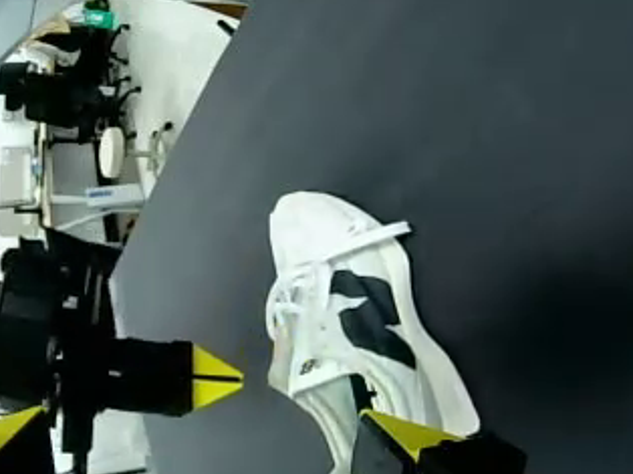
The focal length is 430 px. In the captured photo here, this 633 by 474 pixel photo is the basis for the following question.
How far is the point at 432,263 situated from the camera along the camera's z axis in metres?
0.35

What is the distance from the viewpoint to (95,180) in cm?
340.2

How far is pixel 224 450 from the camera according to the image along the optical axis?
1.999ft

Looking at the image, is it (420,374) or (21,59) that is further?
(21,59)

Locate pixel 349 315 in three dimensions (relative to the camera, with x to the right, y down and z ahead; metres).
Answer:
(0.026, 0.059, 0.321)

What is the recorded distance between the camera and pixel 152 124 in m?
2.91

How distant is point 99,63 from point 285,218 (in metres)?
3.79

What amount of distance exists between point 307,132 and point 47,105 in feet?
10.13

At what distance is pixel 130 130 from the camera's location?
10.854 ft

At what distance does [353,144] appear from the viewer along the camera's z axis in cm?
41.3

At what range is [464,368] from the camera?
0.32m

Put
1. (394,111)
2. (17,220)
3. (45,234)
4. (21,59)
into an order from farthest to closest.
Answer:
1. (21,59)
2. (17,220)
3. (45,234)
4. (394,111)

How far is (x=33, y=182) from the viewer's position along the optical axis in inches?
120.75

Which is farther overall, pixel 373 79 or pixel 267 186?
pixel 267 186

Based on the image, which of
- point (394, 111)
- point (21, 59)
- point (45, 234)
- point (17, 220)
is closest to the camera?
point (394, 111)

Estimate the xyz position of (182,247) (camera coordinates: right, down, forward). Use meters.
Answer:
(-0.235, 0.017, 0.723)

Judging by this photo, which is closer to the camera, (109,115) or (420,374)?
(420,374)

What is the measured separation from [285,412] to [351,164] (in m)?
0.30

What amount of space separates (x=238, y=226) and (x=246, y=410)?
10.22 inches

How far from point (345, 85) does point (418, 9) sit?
11.4 centimetres

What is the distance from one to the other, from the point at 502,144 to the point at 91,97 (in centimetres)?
347.0

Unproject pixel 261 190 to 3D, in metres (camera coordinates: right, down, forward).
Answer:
(-0.069, -0.059, 0.535)

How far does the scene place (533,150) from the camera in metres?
0.28
